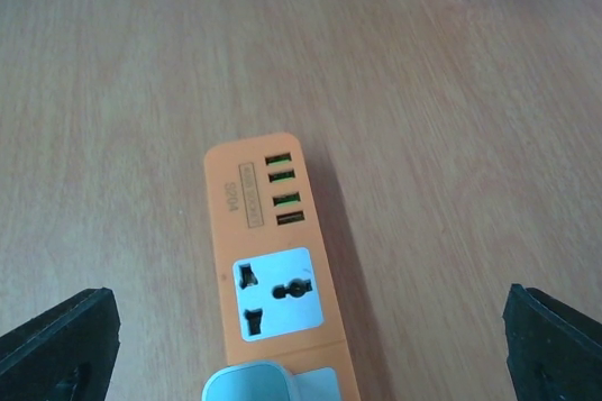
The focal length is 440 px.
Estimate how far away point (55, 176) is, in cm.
24.7
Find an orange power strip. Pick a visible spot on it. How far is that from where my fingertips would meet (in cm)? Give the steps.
Where the fingertips would meet: pixel (309, 312), depth ≈ 9.5 cm
Orange power strip: pixel (283, 321), depth ≈ 18.0 cm
Forward = object depth − fingertip depth = 18.0 − 9.5 = 8.5 cm
Right of the fingertips ≈ -1.0 cm
Down from the fingertips ≈ 3.4 cm
Total distance = √(forward² + right² + down²) = √(8.5² + (-1.0)² + 3.4²) = 9.2 cm
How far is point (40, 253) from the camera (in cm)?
22.6
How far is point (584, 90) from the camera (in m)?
0.273
